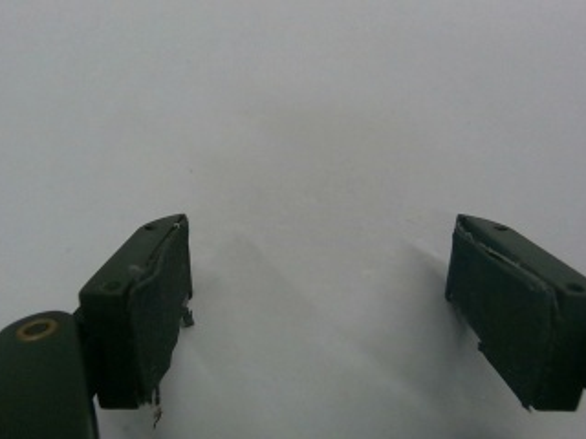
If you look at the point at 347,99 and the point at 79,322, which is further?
the point at 347,99

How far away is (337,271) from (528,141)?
0.275ft

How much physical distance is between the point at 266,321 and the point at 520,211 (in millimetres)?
86

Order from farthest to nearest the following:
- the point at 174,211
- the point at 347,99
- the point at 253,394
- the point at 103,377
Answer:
1. the point at 347,99
2. the point at 174,211
3. the point at 253,394
4. the point at 103,377

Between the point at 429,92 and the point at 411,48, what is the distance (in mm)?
25

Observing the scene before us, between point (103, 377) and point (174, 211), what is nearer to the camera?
point (103, 377)

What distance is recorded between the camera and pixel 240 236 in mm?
119

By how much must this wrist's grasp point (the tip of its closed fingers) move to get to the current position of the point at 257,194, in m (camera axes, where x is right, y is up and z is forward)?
(-0.018, 0.014, 0.014)

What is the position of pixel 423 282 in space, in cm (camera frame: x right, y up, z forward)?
(3.7, -1.8, 11.4)

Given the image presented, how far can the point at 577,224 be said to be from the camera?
4.86 inches

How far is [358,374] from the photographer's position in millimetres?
102

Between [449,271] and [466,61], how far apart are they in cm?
10.0

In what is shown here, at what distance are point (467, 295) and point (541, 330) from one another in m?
0.02

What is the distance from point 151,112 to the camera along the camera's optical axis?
14.2cm

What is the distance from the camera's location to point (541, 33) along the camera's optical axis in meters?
0.17

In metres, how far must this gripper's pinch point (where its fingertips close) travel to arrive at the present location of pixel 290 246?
0.01

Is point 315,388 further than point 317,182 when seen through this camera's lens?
No

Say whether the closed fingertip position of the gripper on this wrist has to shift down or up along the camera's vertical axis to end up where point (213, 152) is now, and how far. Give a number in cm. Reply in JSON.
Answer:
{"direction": "up", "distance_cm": 2.9}

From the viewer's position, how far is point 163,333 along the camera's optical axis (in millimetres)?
74

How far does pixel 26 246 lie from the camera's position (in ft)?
0.38

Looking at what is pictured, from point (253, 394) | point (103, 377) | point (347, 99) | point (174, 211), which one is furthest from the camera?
point (347, 99)

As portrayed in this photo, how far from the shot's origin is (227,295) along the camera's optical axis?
111 millimetres

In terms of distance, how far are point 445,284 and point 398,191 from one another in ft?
0.11

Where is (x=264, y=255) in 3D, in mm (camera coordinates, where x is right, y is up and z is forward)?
(-8, -10, 117)

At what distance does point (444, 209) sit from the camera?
125 millimetres

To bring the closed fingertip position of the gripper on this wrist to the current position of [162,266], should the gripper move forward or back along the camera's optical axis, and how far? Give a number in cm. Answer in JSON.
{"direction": "back", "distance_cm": 3.9}

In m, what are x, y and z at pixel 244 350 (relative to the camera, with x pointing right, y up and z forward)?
(-0.013, -0.034, 0.104)
